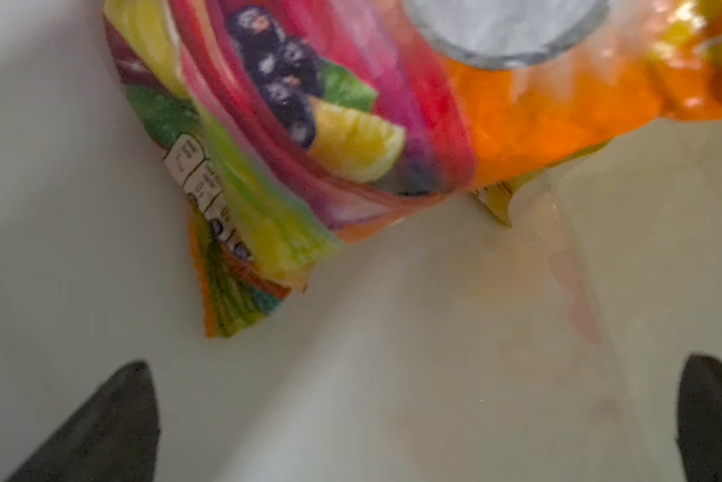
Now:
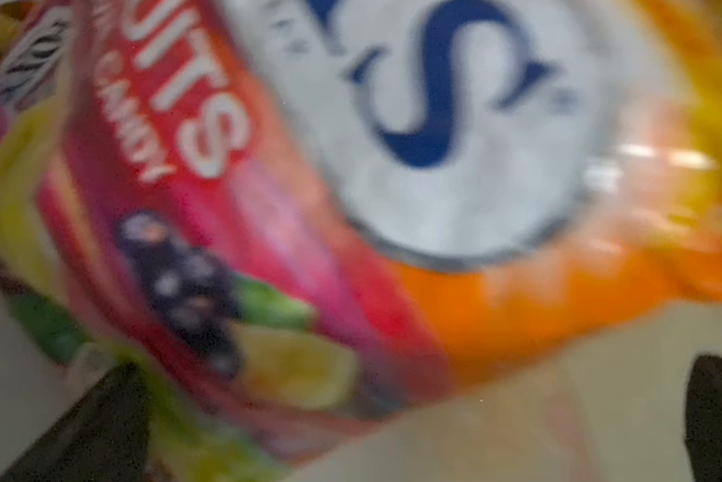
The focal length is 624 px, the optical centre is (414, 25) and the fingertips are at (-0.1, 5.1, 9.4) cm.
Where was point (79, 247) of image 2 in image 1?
[200, 33]
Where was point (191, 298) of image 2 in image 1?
[284, 76]
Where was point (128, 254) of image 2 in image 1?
[238, 40]
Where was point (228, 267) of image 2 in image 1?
[316, 53]
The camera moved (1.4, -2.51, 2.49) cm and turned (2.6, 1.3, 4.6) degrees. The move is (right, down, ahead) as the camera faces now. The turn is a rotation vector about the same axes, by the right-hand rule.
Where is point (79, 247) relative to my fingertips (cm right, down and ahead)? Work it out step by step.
In image 1: (200, 33)
Lens distortion: small, but non-square pixels can throw off triangulation
Depth ≈ 9.8 cm
Right of the camera ≈ -5.2 cm
Down from the camera ≈ 3.2 cm
From the fingertips = (right, down, depth) - fingertips = (-5.2, 3.2, 9.8) - (-0.1, 5.1, 9.4) = (-5.1, -1.9, 0.4) cm
Is that point where the fingertips would close? no
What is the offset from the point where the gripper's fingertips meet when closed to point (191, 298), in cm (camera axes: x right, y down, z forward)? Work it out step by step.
In image 1: (284, 76)
Lens distortion: small, but non-square pixels can throw off triangulation
Depth ≈ 8.8 cm
Right of the camera ≈ -3.2 cm
Down from the camera ≈ 3.6 cm
From the fingertips = (right, down, depth) - fingertips = (-3.2, 3.6, 8.8) - (-0.1, 5.1, 9.4) = (-3.1, -1.5, -0.6) cm
Is that point where the fingertips would close? maybe
